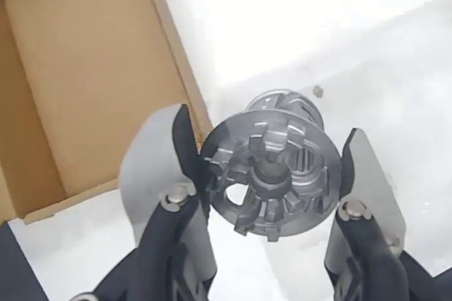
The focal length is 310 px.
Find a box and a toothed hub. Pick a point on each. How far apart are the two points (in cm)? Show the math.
Box: pixel (2, 76), depth ≈ 36.3 cm
Toothed hub: pixel (275, 150), depth ≈ 11.9 cm
Offset in the image plane ≈ 31.2 cm
Depth offset = 36.3 - 11.9 = 24.4 cm
Distance = √(offset in the image plane² + depth offset²) = √(31.2² + 24.4²) = 39.6 cm
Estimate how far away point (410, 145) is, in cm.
33.6
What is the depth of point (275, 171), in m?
0.121
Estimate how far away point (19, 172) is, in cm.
34.6
